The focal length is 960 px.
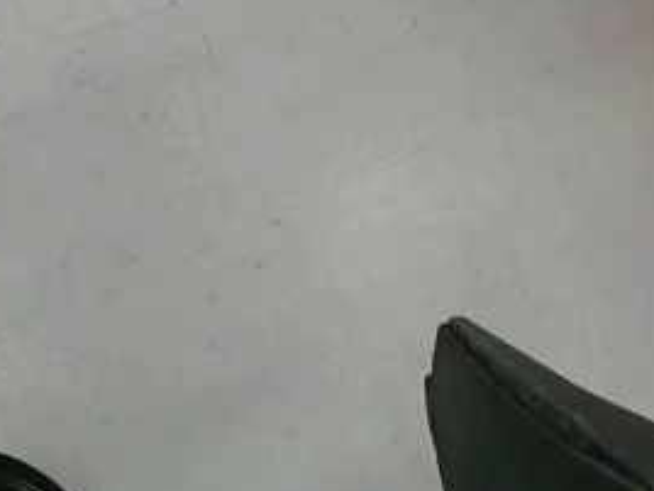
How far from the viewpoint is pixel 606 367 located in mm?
436

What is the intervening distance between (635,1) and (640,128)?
7.3 cm

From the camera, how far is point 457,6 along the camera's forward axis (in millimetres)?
468

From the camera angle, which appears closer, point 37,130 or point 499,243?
point 37,130

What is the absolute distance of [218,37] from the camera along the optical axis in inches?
16.37

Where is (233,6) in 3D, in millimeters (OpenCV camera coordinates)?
(-42, -106, 423)

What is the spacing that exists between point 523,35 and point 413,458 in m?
0.21

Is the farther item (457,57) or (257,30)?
(457,57)

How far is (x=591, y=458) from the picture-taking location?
93 mm

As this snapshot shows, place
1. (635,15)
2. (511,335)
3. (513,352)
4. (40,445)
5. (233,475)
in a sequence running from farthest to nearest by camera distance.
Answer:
1. (635,15)
2. (511,335)
3. (233,475)
4. (40,445)
5. (513,352)

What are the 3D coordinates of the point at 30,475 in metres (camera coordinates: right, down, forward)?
(-0.091, 0.071, 0.288)

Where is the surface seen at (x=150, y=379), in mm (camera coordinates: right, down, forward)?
(-67, 51, 361)

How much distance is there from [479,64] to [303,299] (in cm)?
15.0

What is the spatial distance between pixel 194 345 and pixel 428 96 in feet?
0.53

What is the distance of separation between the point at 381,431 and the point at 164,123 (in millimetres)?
153

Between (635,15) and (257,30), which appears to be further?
(635,15)

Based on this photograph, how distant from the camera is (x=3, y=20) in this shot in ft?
1.25

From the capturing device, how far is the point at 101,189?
0.38 m

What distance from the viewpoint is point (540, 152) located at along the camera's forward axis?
0.46 m

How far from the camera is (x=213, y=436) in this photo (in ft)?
1.19

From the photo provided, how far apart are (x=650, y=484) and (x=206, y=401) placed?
0.29 m

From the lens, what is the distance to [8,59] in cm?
37.7

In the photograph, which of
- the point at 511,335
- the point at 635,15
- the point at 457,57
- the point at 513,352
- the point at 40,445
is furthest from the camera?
the point at 635,15
